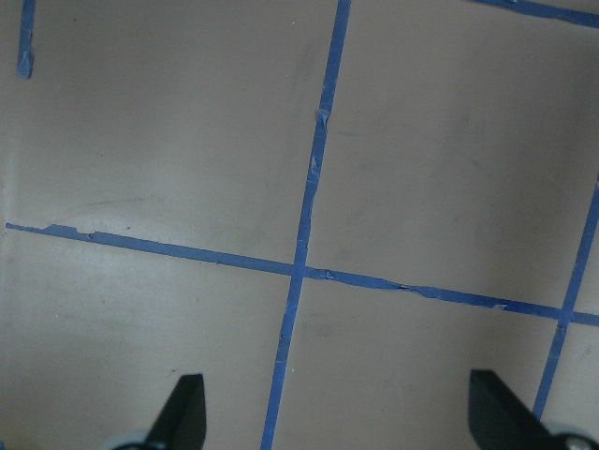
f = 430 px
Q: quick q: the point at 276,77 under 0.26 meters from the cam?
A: No
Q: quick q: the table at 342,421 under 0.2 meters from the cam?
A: No
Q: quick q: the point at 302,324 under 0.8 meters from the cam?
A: Yes
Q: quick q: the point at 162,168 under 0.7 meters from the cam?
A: Yes
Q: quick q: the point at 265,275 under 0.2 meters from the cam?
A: No
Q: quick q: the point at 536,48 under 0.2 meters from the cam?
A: No
